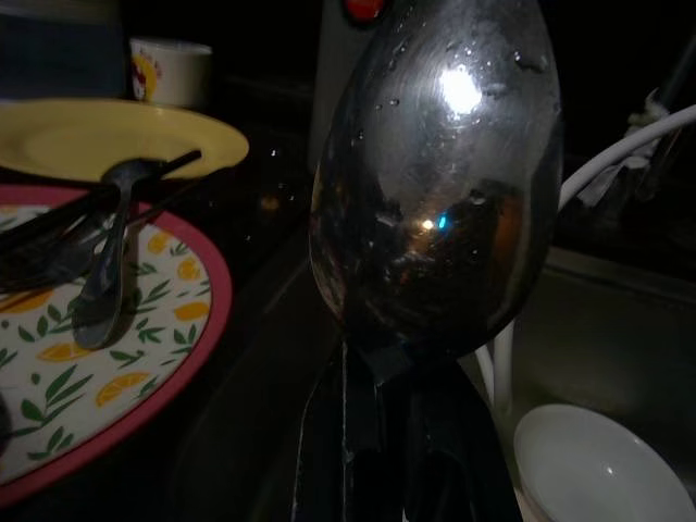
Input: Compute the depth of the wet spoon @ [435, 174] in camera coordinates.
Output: 6.7 cm, roughly.
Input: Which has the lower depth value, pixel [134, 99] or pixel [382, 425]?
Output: Pixel [382, 425] is in front.
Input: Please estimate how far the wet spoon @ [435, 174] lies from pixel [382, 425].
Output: Straight line: 3.9 cm.
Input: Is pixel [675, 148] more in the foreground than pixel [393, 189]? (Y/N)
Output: N.
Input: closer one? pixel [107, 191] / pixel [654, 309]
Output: Pixel [107, 191] is closer.
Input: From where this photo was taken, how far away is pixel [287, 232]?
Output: Approximately 32.4 cm.
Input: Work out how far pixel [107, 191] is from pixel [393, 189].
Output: I get 23.4 cm.
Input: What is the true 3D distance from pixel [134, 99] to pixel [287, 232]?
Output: Estimated: 31.5 cm.
